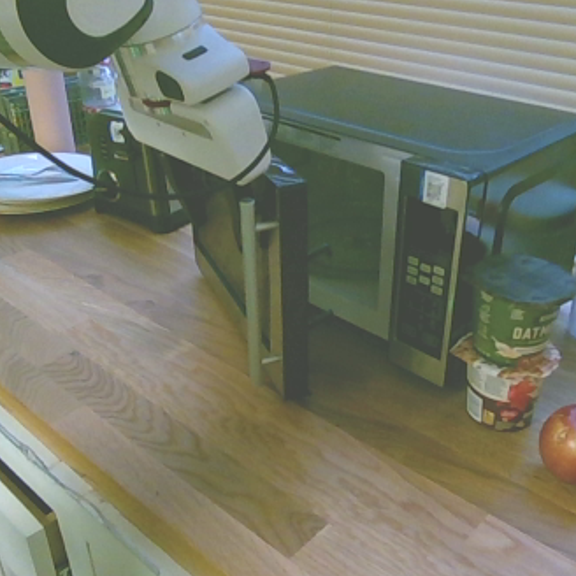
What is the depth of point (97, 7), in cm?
48.2
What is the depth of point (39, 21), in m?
0.464
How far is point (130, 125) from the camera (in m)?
0.707
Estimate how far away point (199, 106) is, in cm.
56.1
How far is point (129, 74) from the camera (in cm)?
58.2
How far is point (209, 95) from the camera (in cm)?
55.3
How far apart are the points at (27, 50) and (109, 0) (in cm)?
6.7
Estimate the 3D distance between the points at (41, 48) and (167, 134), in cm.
18.3
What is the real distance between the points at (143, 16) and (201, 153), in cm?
13.5
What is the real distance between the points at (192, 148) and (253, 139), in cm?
7.6
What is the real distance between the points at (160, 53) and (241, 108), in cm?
7.8
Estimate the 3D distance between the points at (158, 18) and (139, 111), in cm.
13.6
